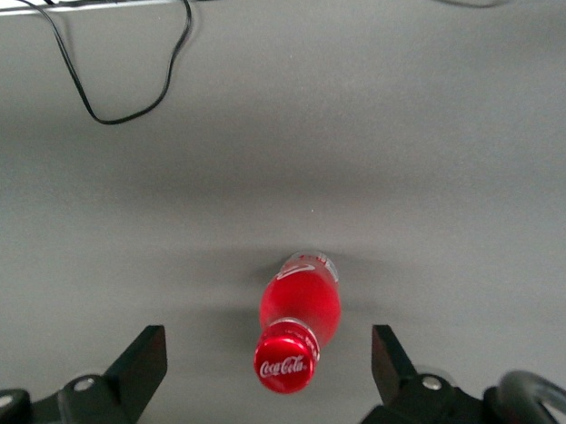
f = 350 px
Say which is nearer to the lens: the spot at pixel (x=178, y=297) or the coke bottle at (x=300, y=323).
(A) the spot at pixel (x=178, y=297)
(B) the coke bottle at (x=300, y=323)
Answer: B
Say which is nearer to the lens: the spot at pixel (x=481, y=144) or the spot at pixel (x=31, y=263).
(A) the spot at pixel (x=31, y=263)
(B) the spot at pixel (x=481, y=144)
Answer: B
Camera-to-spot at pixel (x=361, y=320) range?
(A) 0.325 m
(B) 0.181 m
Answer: A
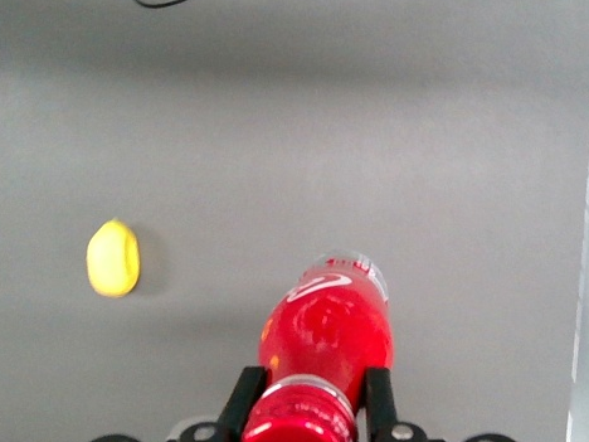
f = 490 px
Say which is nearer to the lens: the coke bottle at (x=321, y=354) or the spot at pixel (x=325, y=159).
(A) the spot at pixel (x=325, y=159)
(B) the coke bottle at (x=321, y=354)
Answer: B
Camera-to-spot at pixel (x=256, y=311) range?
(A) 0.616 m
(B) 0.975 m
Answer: A
